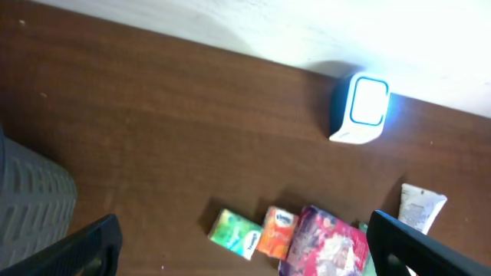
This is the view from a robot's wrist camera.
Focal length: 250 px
Q1. Across and up/down, how far is the orange pack at pixel (x=276, y=231) from where the TCP is pointing, in centimetres? Leave out the unit. Count right and up as positive.
A1. [+5.1, -25.1]

Q2. Alignment to the green pack at pixel (x=236, y=231), two components please: lateral and vertical. Give it in centimetres. Leave out the unit. Use signs: + is right and up.
A2. [-1.5, -23.3]

Q3. Find the distance between the green pack at pixel (x=236, y=231) and the camera. Give it in centimetres. Leave out the unit.
A3. 39.3

Q4. The gripper tips — how far from the scanner, in centimetres? Leave out the unit.
A4. 42.7

Q5. What is the remaining forward travel for the fingers to reach the orange pack at pixel (x=276, y=231), in centimetres? Leave out the unit.
A5. 23.6

